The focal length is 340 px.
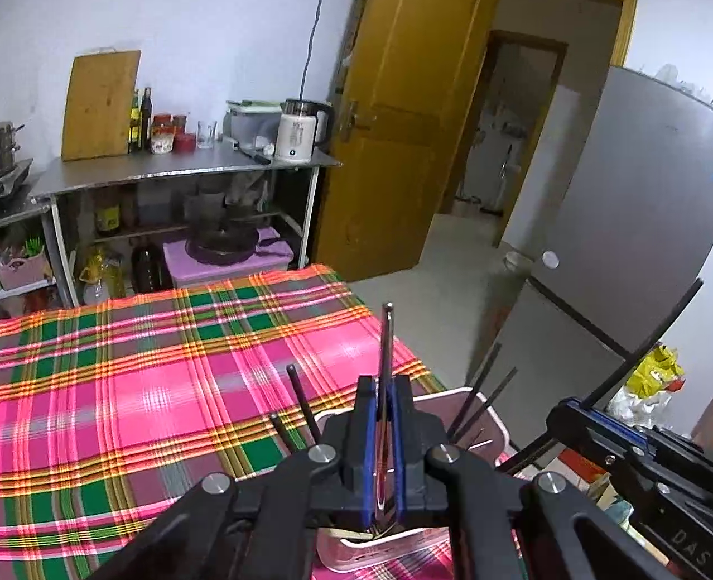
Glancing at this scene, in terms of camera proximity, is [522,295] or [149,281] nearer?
[522,295]

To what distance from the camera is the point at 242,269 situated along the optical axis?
4.212 ft

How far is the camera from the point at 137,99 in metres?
1.029

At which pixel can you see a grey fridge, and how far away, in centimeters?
[637, 226], 70.5 centimeters

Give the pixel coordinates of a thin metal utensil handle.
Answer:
(386, 343)

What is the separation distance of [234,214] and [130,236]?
19.13 inches

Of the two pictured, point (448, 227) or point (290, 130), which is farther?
point (448, 227)

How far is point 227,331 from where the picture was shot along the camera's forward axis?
0.474 meters

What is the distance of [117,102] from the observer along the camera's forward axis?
37.70 inches

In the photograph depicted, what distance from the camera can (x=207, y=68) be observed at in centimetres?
115.1

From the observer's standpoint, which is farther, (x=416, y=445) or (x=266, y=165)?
(x=266, y=165)

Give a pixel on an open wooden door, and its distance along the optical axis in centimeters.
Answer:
[408, 97], 143.0 centimeters

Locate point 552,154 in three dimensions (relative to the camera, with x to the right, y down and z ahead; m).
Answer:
(1.548, -1.105, 2.283)

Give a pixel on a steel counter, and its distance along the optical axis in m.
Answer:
(179, 166), 1.010 m

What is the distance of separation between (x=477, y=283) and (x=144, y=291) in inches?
79.48

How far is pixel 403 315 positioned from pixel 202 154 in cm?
123.6

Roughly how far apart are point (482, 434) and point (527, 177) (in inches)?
111.54

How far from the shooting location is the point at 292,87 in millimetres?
1437

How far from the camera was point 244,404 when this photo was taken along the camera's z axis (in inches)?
14.69

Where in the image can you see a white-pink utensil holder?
[489,418]

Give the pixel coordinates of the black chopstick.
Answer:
(667, 329)

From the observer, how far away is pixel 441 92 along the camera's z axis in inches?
59.92

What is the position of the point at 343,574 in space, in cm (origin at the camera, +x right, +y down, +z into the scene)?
(-1.8, 25.8, 23.5)
